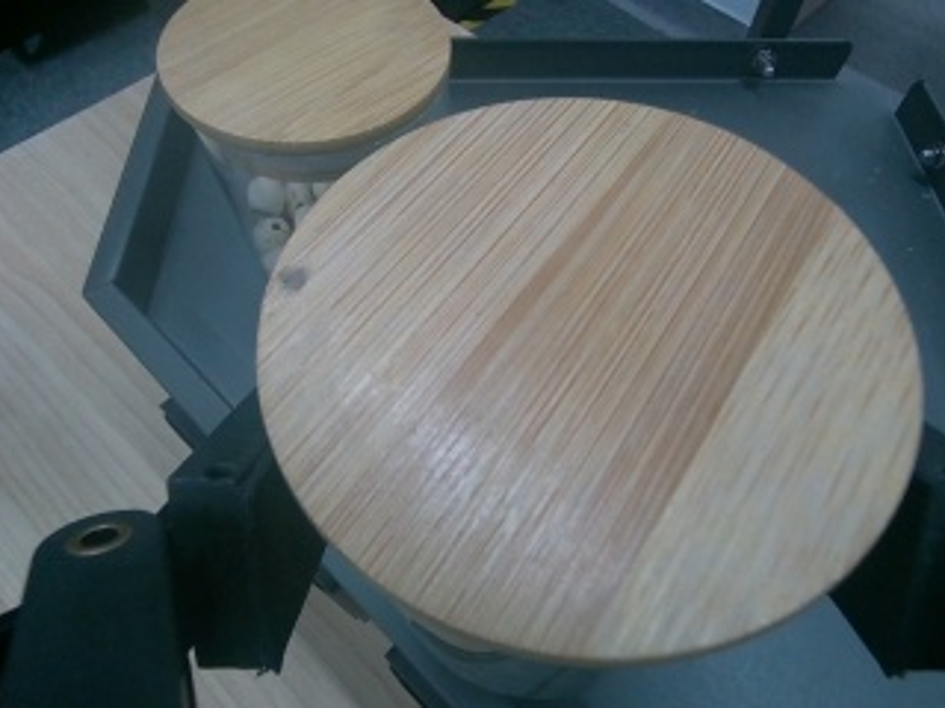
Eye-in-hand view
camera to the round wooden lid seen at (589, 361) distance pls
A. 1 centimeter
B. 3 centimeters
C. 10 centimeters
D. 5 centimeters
D.

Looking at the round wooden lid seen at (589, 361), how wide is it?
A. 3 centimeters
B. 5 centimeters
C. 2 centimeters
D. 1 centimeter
B.

